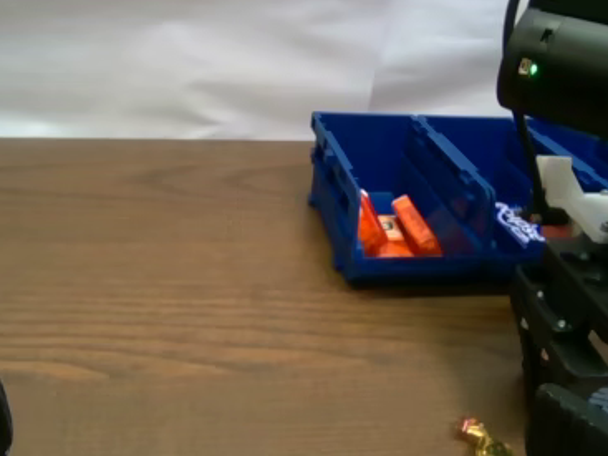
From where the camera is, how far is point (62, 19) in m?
0.520

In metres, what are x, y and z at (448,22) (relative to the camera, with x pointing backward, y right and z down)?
(-0.589, 0.154, -0.222)

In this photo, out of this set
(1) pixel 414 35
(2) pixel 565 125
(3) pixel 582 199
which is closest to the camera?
(2) pixel 565 125

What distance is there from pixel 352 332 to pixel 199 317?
104 mm

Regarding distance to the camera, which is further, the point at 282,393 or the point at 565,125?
the point at 282,393

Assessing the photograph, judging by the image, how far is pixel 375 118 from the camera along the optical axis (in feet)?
1.638

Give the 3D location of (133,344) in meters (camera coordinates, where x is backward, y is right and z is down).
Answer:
(-0.337, -0.110, 0.074)

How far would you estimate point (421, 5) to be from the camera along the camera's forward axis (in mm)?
575

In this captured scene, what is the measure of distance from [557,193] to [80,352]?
0.302 meters

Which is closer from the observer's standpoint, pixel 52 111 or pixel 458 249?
pixel 458 249

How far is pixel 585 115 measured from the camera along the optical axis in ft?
0.782

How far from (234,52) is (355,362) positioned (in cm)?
36.6

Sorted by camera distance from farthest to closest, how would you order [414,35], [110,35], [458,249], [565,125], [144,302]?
[414,35], [110,35], [458,249], [144,302], [565,125]

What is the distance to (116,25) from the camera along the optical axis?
0.532 metres

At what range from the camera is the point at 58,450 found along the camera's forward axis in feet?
0.881

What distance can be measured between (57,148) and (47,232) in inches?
6.77

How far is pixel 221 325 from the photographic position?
1.187 feet

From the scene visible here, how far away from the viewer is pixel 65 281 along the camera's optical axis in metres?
0.380

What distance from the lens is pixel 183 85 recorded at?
0.577 m

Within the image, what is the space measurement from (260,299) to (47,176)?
27.0 centimetres

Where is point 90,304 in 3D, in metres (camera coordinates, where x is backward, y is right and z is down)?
(-0.364, -0.149, 0.053)

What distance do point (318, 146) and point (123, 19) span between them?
0.819 feet

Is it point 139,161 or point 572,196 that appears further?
point 139,161
